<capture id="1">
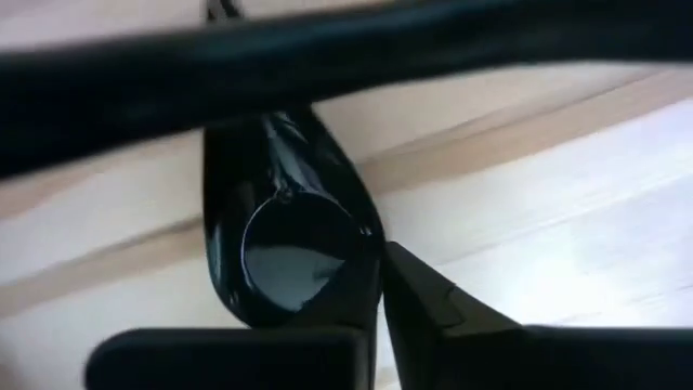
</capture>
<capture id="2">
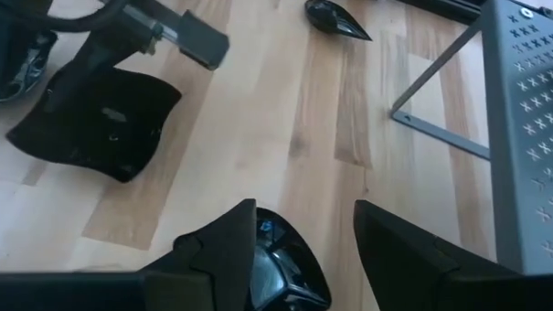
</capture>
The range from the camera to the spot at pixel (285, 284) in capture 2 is 0.20 meters.
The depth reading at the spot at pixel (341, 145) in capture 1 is 0.10 meters.
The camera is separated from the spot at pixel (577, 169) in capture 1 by 0.11 meters.
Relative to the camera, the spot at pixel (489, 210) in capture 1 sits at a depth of 0.11 meters.
